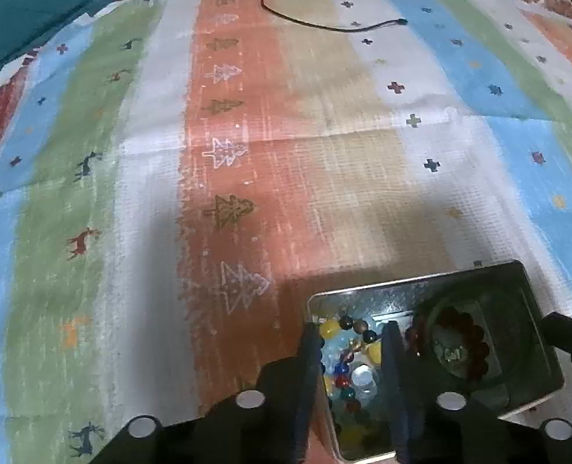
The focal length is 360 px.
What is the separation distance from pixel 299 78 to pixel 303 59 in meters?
0.04

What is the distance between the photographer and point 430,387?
0.08 metres

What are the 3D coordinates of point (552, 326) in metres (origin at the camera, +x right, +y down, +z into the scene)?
(0.119, 0.043, 0.124)

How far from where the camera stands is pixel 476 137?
326 mm

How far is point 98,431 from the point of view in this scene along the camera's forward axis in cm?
19.5

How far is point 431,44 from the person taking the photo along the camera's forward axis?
42.4 cm

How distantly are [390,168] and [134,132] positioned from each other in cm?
25.5

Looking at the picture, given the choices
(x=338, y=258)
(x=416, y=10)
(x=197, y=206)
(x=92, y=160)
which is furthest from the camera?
(x=416, y=10)

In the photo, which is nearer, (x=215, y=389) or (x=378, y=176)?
(x=215, y=389)

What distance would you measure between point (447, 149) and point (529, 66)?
30.2cm

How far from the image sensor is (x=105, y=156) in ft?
1.04

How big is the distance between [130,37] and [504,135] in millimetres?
522

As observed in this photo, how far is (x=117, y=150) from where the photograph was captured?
1.045 ft

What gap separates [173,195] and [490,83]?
1.317 feet

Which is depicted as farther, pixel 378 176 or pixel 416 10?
pixel 416 10

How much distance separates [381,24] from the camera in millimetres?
442

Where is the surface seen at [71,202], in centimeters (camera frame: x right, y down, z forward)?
(-20.6, -3.0, 29.5)

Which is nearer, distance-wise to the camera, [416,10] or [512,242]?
[512,242]

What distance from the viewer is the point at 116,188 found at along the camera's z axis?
0.30 meters

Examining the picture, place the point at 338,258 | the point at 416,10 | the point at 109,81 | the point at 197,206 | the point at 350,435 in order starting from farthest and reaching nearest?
1. the point at 416,10
2. the point at 109,81
3. the point at 197,206
4. the point at 338,258
5. the point at 350,435

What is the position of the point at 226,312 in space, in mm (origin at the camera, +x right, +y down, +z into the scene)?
(-42, 54, 238)

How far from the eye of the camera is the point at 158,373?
21.6cm

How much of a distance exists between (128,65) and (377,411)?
0.47 metres
